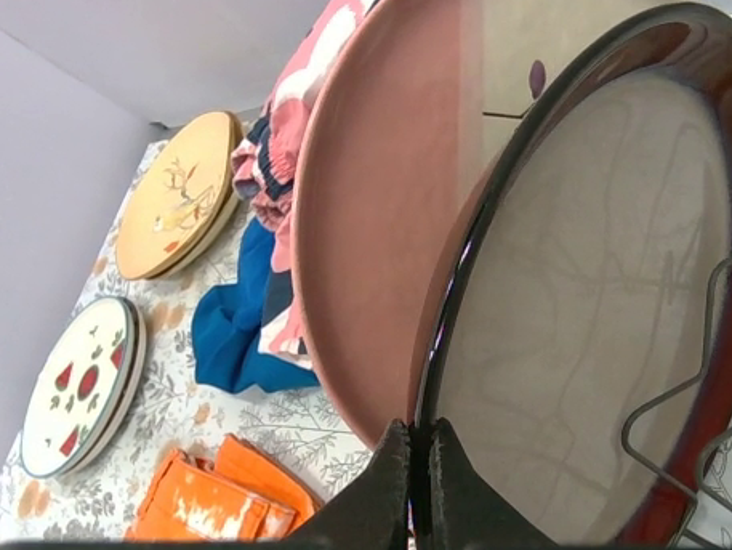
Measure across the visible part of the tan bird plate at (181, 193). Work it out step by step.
True size: about 20.5 cm
Edges: (122, 275), (238, 121)
Apparent size = sqrt((238 - 122)^2 + (275 - 121)^2) = 193 px
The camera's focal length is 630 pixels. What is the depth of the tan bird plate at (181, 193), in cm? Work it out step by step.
Depth = focal length * true size / apparent size = 630 * 20.5 / 193 = 66.9 cm
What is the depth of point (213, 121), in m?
0.675
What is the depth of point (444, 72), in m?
0.208
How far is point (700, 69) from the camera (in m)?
0.191
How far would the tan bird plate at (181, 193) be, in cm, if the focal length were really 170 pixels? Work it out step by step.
Depth = focal length * true size / apparent size = 170 * 20.5 / 193 = 18.1 cm
